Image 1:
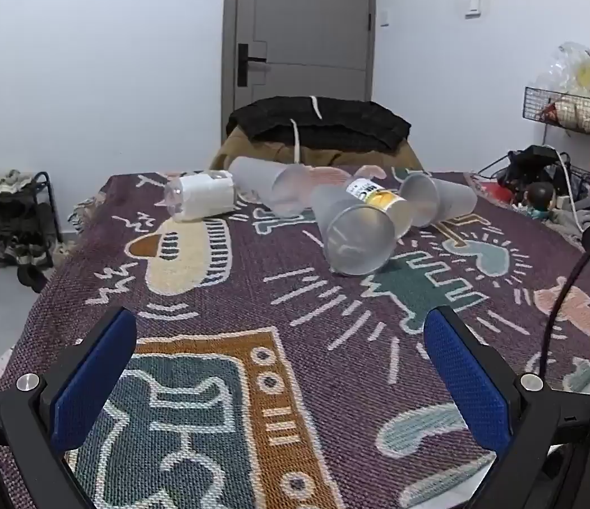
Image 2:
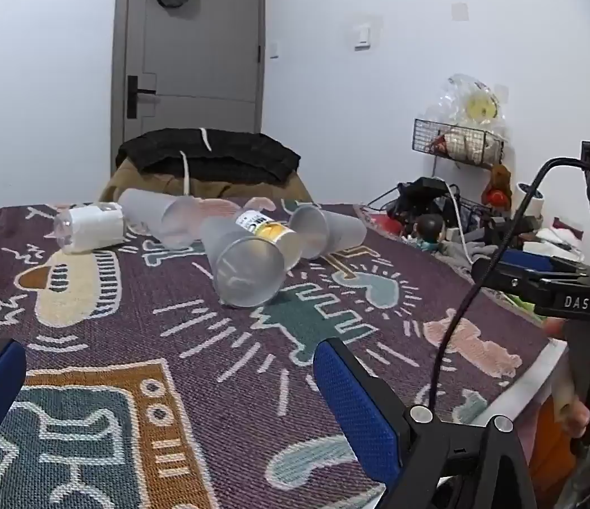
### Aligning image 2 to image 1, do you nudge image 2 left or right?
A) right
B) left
A

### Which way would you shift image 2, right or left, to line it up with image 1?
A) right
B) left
A

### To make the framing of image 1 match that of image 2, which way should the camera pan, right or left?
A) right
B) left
A

